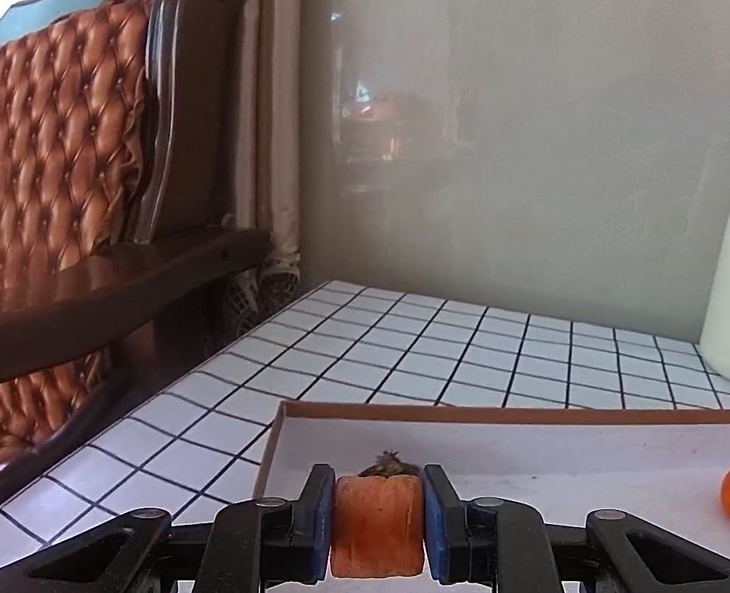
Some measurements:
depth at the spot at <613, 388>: 43 centimetres
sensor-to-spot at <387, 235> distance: 68 centimetres
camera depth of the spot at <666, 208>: 55 centimetres
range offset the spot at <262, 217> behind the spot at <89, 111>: 14 centimetres
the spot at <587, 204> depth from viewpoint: 58 centimetres
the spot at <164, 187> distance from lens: 54 centimetres
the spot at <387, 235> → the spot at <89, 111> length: 39 centimetres
